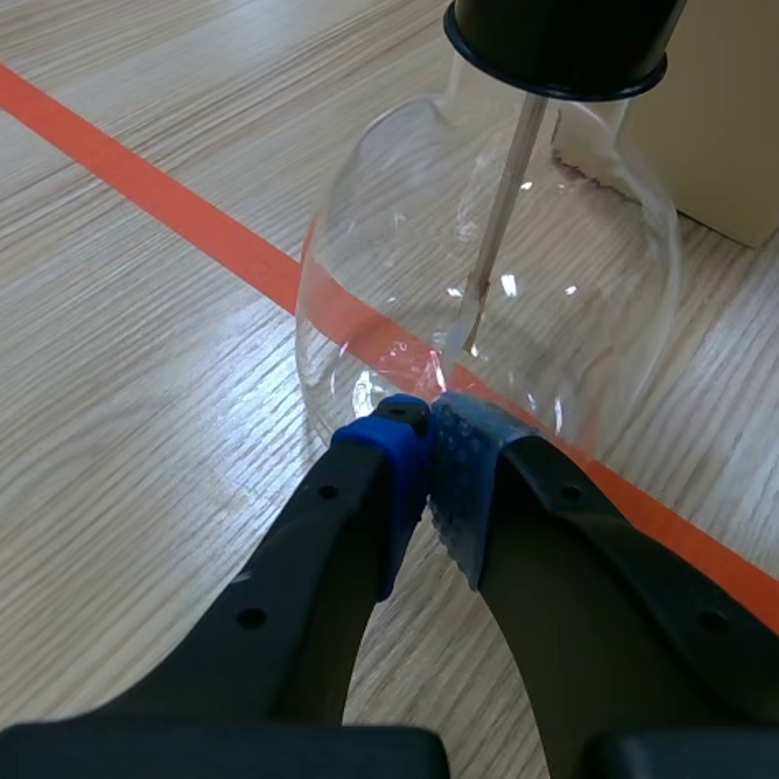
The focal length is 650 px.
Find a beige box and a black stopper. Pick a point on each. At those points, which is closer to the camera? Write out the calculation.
Beige box: pixel (778, 71), depth ≈ 21.8 cm
Black stopper: pixel (577, 45), depth ≈ 10.0 cm
Depths: 10.0 < 21.8
Closer to the camera: black stopper
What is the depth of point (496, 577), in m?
0.109
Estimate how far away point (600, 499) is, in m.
0.092
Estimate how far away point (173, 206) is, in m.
0.250
